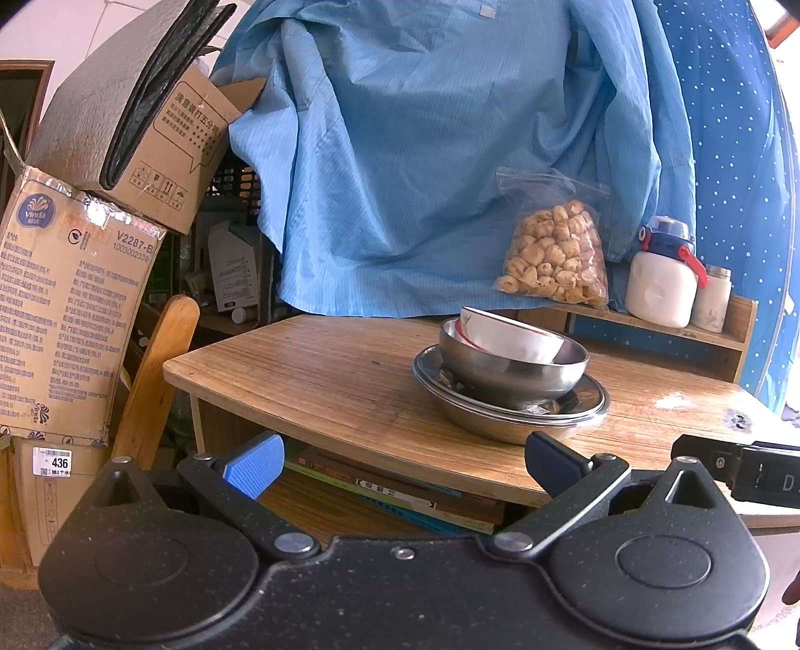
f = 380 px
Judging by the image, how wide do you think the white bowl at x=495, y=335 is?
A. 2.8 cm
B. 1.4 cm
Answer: A
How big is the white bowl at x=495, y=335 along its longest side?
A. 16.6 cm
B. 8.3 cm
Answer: B
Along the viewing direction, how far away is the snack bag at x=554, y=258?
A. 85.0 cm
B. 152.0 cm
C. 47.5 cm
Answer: C
